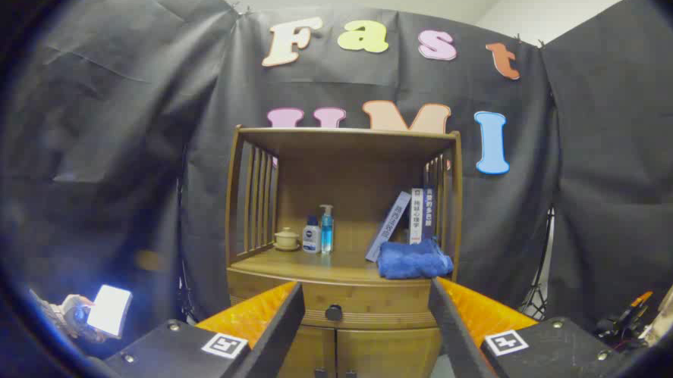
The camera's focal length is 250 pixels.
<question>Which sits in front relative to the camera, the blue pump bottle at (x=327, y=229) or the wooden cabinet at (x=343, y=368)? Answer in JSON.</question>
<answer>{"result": "wooden cabinet"}</answer>
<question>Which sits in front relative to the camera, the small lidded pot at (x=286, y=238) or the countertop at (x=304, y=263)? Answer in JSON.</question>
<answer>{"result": "countertop"}</answer>
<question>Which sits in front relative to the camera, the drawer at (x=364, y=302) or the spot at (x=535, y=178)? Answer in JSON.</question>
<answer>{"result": "drawer at (x=364, y=302)"}</answer>
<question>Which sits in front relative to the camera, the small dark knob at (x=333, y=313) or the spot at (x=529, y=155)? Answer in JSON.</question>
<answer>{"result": "small dark knob at (x=333, y=313)"}</answer>
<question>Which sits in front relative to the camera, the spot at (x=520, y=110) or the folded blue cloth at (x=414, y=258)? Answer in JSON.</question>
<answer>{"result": "folded blue cloth at (x=414, y=258)"}</answer>
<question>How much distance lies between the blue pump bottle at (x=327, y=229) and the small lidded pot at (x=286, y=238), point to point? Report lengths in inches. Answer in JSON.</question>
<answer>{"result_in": 5.7}</answer>
